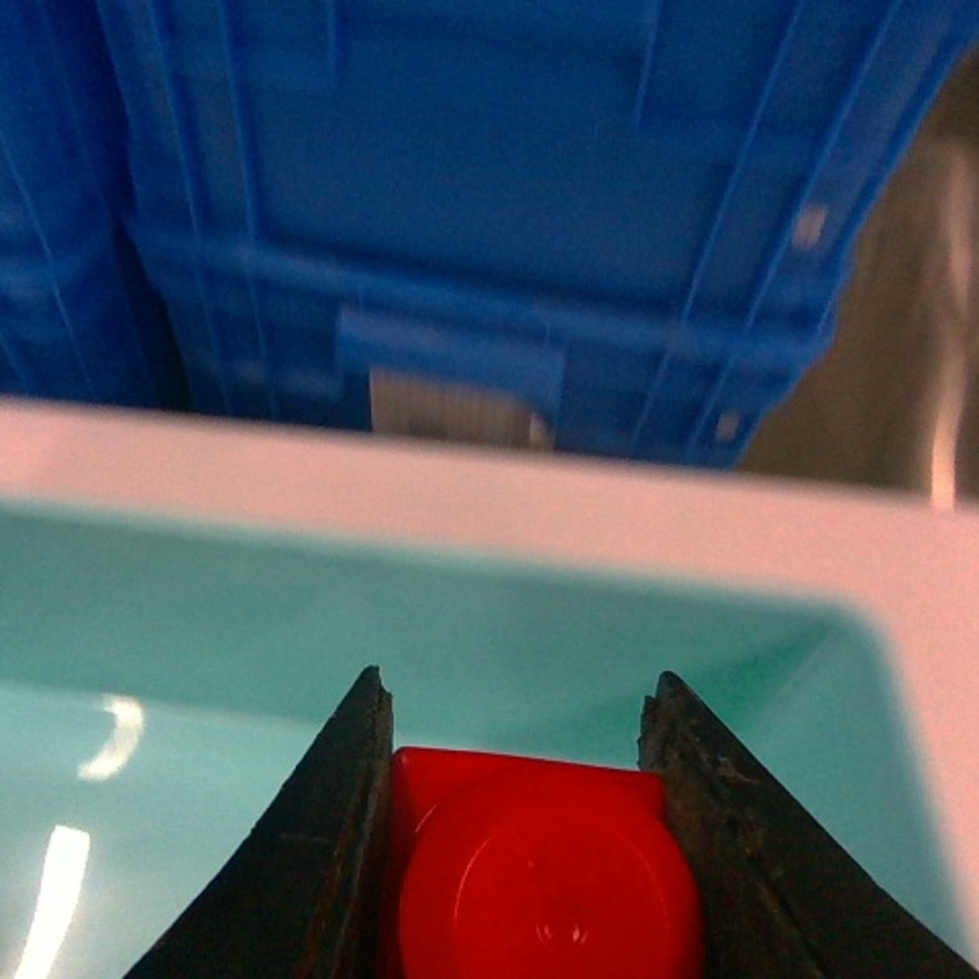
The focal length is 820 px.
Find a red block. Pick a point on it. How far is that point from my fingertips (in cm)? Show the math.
Where the fingertips would meet: pixel (512, 694), depth ≈ 10.1 cm
Red block: pixel (533, 867), depth ≈ 7.0 cm
Ahead = object depth - fingertip depth = 7.0 - 10.1 = -3.1 cm
Right of the fingertips ≈ -0.1 cm
Down from the fingertips ≈ 0.8 cm
Total distance = √(ahead² + right² + down²) = √((-3.1)² + (-0.1)² + 0.8²) = 3.2 cm
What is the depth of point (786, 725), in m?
0.22
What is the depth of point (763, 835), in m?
0.07
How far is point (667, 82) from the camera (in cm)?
27.2
